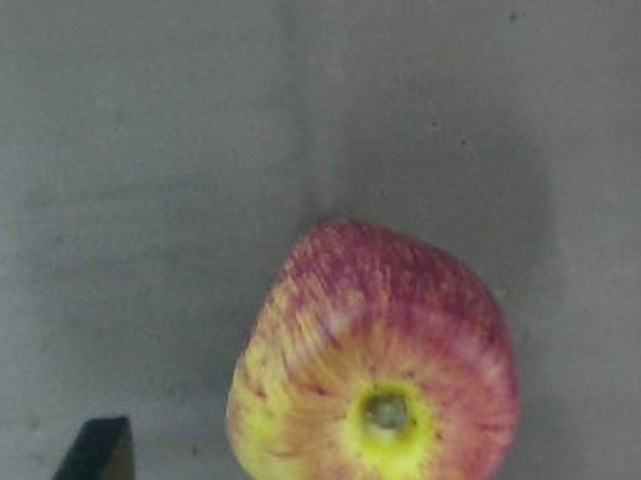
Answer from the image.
1. from the fingertips, is the apple located at (x=374, y=392) under 1 cm away
Write 1 for yes and 0 for no.
0
